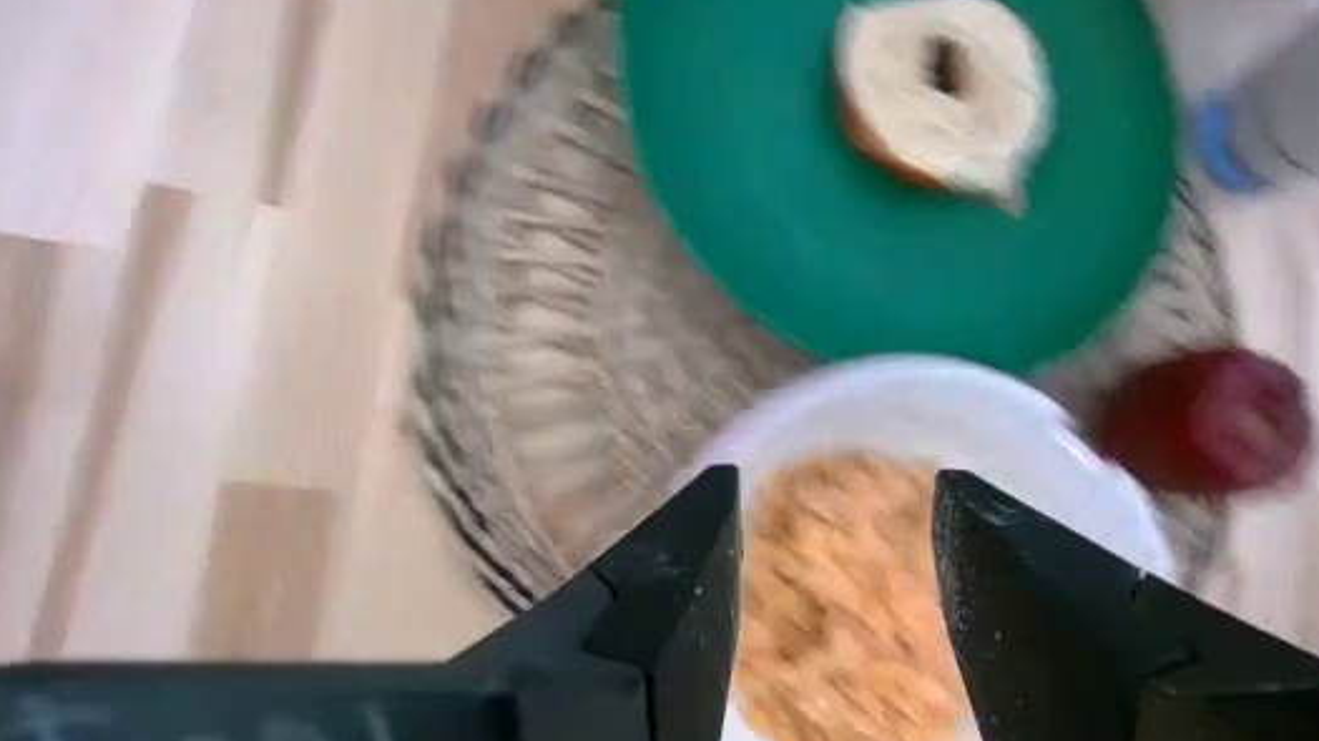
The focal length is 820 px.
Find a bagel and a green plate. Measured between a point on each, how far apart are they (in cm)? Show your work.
Bagel: pixel (940, 56), depth ≈ 34.5 cm
Green plate: pixel (880, 267), depth ≈ 34.6 cm
Offset across the image ≈ 9.3 cm
Depth offset = 34.6 - 34.5 = 0.1 cm
Straight-line distance = sqrt(offset across the image^2 + depth offset^2) = sqrt(9.3^2 + 0.1^2) = 9.3 cm
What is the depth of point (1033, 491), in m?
0.29
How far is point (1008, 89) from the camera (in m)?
0.35
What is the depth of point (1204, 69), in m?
0.43
